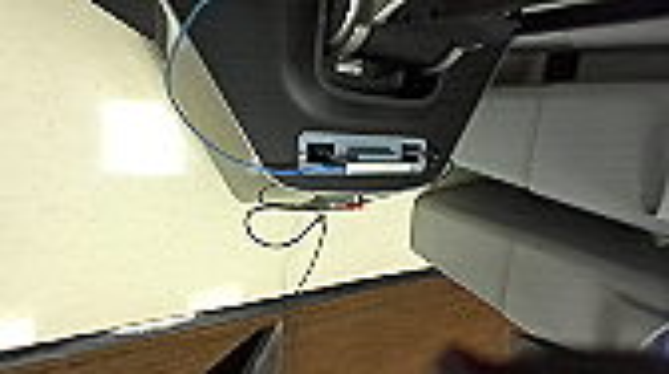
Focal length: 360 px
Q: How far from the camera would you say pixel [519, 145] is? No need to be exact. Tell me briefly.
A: The camera is 31 inches from pixel [519, 145].
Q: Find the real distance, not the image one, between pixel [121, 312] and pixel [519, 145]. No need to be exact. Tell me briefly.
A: It's about 37 inches.
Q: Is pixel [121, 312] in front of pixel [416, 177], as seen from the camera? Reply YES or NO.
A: NO
